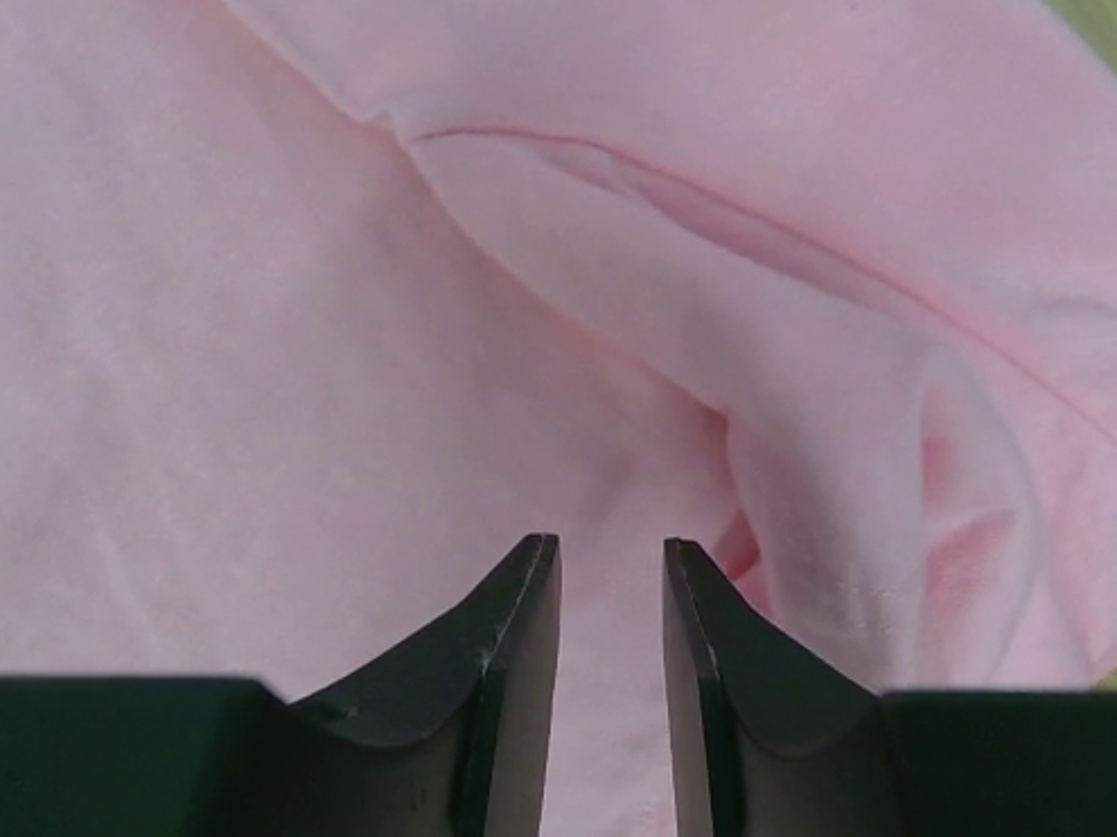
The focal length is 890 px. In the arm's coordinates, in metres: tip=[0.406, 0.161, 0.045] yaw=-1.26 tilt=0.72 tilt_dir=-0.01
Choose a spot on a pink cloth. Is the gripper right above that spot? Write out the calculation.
Pink cloth: at (350, 249)
Going straight down, the gripper lands at: (568, 513)
Offset right in the picture ≈ -0.039 m
Offset up in the picture ≈ 0.051 m
Picture right, in the arm's axes = (cos(yaw), sin(yaw)) = (cos(-1.26), sin(-1.26)) = (0.306, -0.952)
Picture up, in the arm's axes = (-sin(yaw), cos(yaw)) = (0.952, 0.306)
Move = offset right · picture right + offset up · picture up = -0.039 · (0.306, -0.952) + 0.051 · (0.952, 0.306) = (0.037, 0.053) m
Goal = tip + move = (0.406, 0.161) + (0.037, 0.053) = (0.443, 0.214) m
Distance to move = √(0.037² + 0.053²) = 0.065 m
Lined up (within 0.02 m)? 0.065 ≥ 0.02, so no
